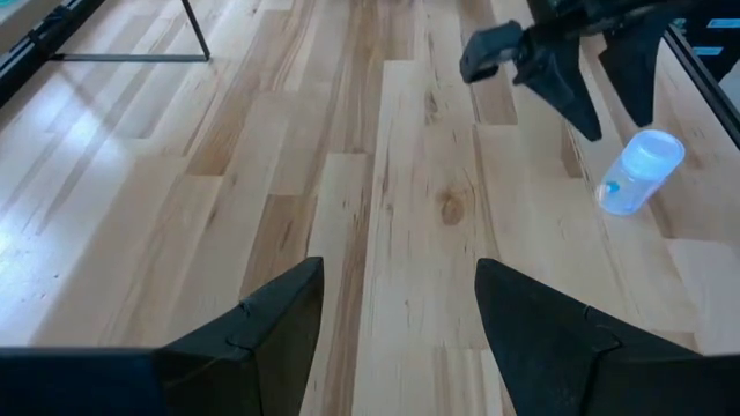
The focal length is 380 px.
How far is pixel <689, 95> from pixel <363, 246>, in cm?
approx. 35.5 centimeters
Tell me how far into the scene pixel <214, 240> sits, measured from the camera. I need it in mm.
approx. 286 millimeters
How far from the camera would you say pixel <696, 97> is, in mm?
approx. 359 millimeters
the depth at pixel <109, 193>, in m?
approx. 0.319 meters
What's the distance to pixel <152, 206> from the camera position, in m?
approx. 0.308 meters
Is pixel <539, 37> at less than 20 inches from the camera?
yes
